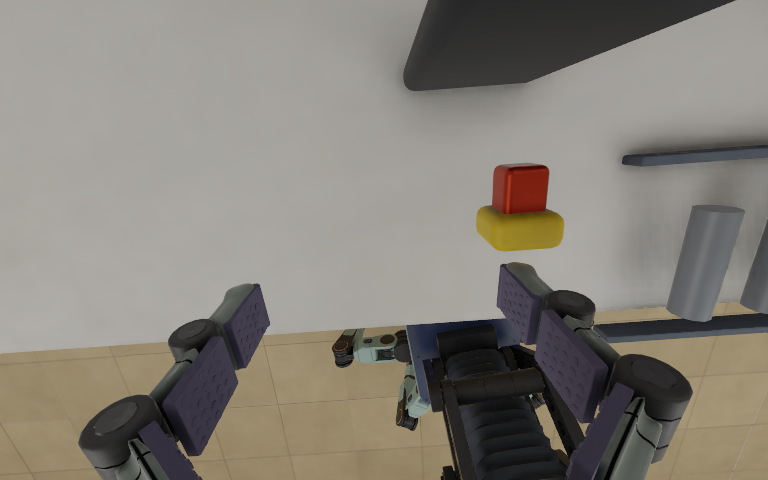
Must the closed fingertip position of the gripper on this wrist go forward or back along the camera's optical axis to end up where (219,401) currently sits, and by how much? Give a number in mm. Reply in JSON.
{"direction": "back", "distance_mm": 41}

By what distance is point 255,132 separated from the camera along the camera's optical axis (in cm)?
24.0

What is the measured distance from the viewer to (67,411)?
1268 mm

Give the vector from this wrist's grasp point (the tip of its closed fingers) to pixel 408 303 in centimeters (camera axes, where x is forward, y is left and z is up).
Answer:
(15.3, -2.5, -3.7)

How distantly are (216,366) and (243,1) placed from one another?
24.4 centimetres

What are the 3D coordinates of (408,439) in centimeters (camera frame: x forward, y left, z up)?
(134.9, -11.0, -89.8)

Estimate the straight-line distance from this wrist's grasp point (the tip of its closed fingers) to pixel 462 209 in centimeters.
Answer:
15.2

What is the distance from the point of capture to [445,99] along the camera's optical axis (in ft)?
0.770

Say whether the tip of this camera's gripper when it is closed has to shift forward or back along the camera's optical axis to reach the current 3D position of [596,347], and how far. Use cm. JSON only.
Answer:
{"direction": "back", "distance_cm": 5.1}

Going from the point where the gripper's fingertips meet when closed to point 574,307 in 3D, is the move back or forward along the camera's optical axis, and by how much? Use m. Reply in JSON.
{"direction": "back", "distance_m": 0.038}

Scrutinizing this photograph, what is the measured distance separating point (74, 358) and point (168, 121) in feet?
5.006

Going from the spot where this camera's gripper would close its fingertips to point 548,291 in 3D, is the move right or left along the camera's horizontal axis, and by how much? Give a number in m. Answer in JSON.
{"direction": "right", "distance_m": 0.062}

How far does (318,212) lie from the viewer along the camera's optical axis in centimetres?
26.1

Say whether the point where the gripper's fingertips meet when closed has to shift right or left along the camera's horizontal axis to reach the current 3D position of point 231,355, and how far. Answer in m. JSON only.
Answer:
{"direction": "left", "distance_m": 0.056}

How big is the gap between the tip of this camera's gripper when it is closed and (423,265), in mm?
146

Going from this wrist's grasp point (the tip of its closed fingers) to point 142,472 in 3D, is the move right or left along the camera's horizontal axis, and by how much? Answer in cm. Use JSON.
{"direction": "left", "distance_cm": 5.2}

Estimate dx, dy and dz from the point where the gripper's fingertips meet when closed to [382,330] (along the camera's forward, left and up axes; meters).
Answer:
(1.028, 0.005, -0.328)

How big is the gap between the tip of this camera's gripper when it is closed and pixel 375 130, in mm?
153

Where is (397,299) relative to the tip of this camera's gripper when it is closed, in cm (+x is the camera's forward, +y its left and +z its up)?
(15.2, -1.4, -3.3)

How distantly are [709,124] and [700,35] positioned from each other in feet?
0.224
